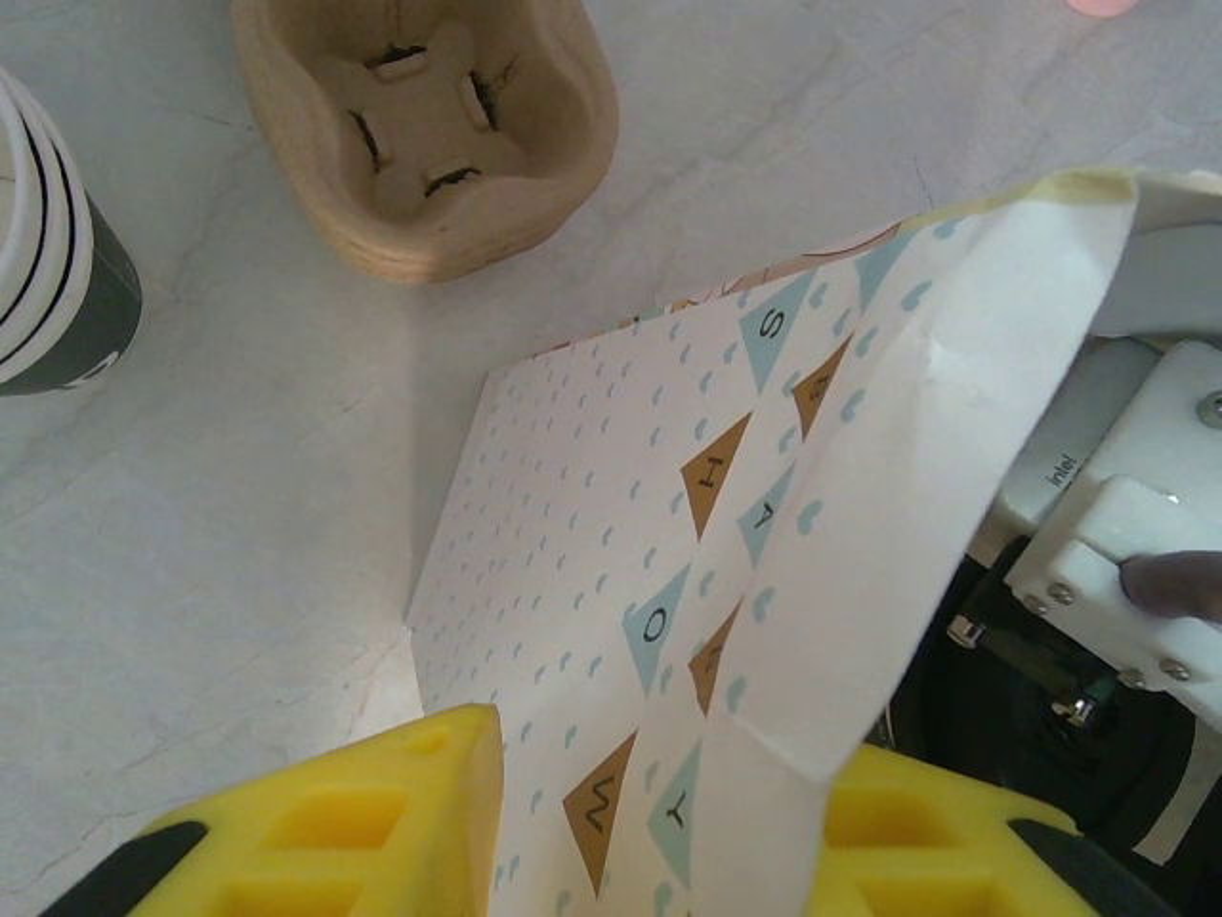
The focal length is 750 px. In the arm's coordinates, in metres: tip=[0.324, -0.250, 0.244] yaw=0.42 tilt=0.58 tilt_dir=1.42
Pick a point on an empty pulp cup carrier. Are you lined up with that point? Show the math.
Empty pulp cup carrier: at (430, 134)
Spot straight below the gripper: (599, 737)
Gap right in the image ≈ -0.001 m
Gap up in the image ≈ 0.156 m
Image right, in the arm's axes = (cos(yaw), sin(yaw)) = (cos(0.42), sin(0.42)) = (0.913, 0.408)
Image up, in the arm's axes = (-sin(yaw), cos(yaw)) = (-0.408, 0.913)
Move = gap right · image right + gap up · image up = -0.001 · (0.913, 0.408) + 0.156 · (-0.408, 0.913) = (-0.065, 0.142) m
New position = tip + move = (0.324, -0.250) + (-0.065, 0.142) = (0.259, -0.108) m
Length of the move = √((-0.065)² + 0.142²) = 0.156 m
Lined up (within 0.02 m)? 0.156 ≥ 0.02, so no
